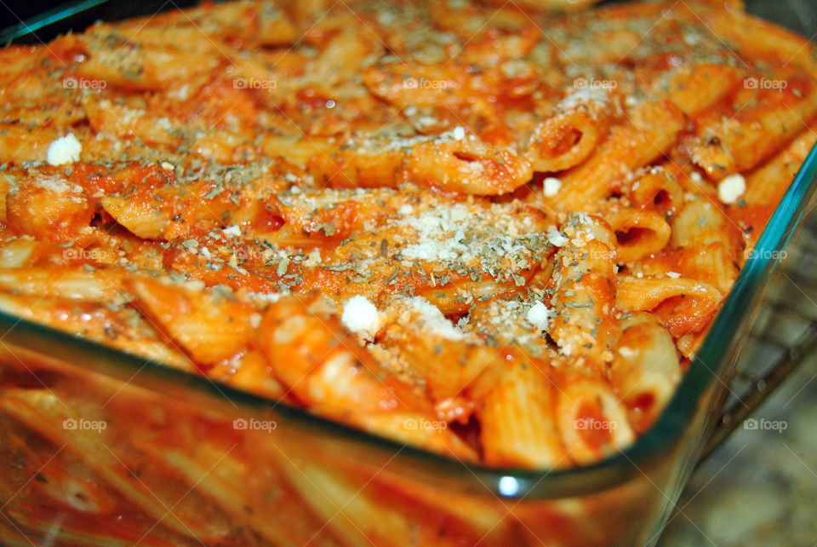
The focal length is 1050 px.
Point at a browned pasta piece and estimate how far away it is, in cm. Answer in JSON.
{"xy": [585, 291], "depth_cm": 23.0}
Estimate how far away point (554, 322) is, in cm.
22.4
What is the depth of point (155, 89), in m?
0.300
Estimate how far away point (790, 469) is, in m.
0.298
